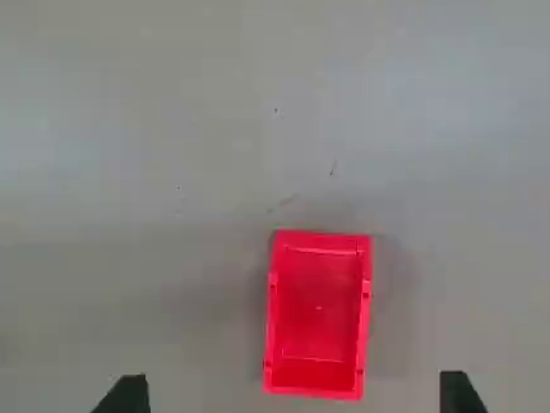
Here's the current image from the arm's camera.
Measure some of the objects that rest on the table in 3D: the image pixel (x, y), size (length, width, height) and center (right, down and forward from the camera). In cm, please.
1. red plastic tray: [319, 284], [17.6, 11.1, 7.7], [5.2, 12.1, 57.3] cm

